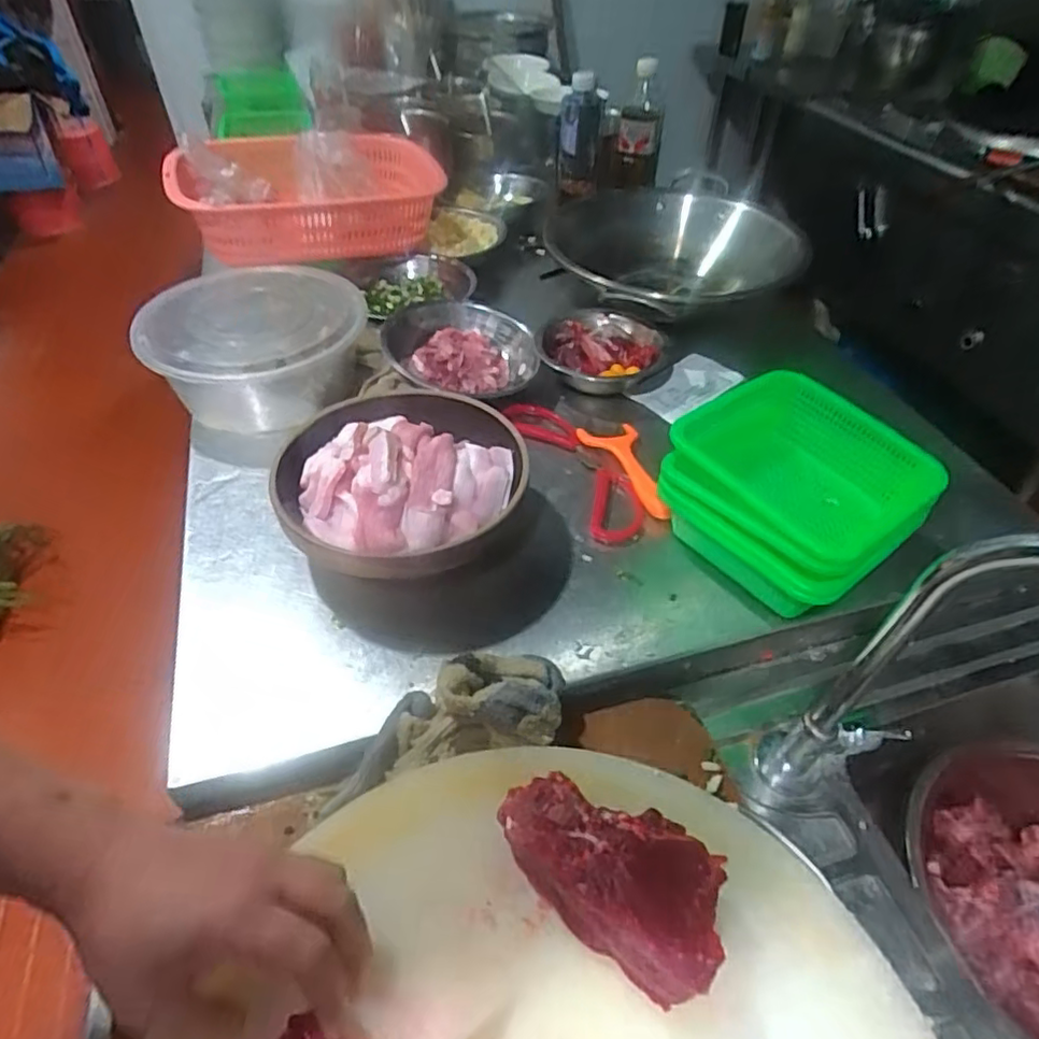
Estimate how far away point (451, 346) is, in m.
0.779
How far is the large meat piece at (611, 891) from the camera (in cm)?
38.0
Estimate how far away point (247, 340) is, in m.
0.713
